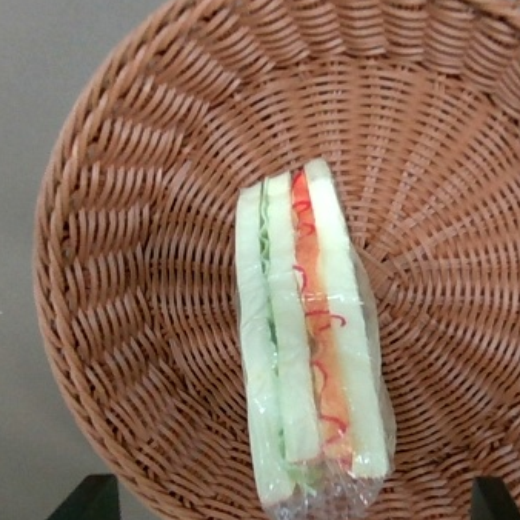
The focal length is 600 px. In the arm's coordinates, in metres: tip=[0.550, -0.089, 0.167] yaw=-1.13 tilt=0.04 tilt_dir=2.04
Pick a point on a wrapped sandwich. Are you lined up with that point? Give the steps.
Wrapped sandwich: pixel (310, 342)
Where the gripper would land: (314, 418)
Offset right in the image ~ -0.003 m
Offset up in the image ~ 0.022 m
Image right, in the arm's axes = (cos(yaw), sin(yaw)) = (cos(-1.13), sin(-1.13)) = (0.427, -0.904)
Image up, in the arm's axes = (-sin(yaw), cos(yaw)) = (0.904, 0.427)
Move = offset right * image right + offset up * image up = -0.003 * (0.427, -0.904) + 0.022 * (0.904, 0.427) = (0.019, 0.012) m
Target = tip + move = (0.550, -0.089) + (0.019, 0.012) = (0.569, -0.077) m
Length of the move = sqrt(0.019**2 + 0.012**2) = 0.022 m
Lined up (within 0.02 m)? 0.022 >= 0.02, so no
